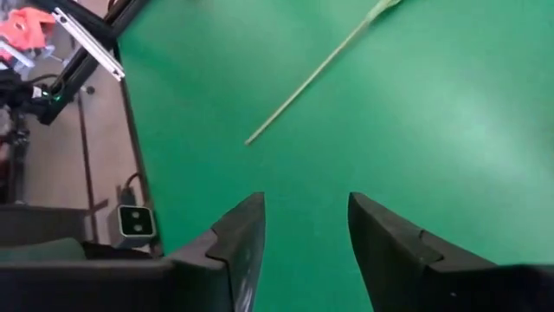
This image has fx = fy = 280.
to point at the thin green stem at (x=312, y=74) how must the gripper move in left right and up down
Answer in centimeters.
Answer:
2.4 cm to the right, then 3.4 cm up
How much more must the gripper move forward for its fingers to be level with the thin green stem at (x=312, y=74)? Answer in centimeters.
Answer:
22.0 cm
